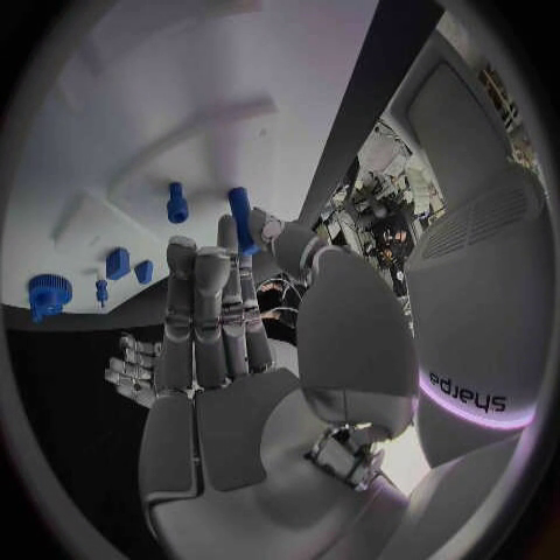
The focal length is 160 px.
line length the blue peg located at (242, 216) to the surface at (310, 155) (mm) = 74
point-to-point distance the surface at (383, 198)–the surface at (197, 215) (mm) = 2994
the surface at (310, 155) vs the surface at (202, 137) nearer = surface at (202, 137)
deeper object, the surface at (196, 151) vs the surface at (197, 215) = surface at (197, 215)
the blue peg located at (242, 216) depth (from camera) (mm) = 118
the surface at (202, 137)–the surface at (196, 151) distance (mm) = 8
